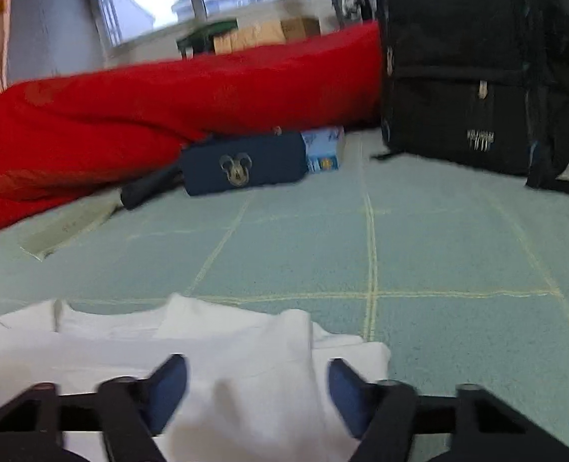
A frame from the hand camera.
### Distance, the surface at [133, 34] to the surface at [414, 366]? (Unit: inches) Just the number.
116.0

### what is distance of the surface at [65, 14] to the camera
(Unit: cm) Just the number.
194.3

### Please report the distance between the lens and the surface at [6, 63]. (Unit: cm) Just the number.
134.0

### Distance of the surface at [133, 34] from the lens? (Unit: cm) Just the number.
237.9

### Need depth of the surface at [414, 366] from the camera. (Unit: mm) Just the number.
201

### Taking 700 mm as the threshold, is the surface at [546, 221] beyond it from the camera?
no

